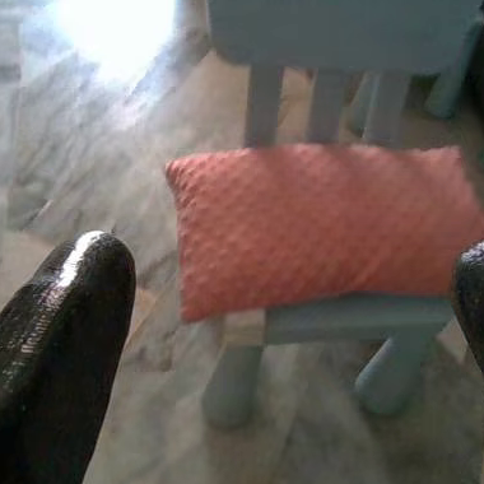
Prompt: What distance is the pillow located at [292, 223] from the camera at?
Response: 64.3 cm.

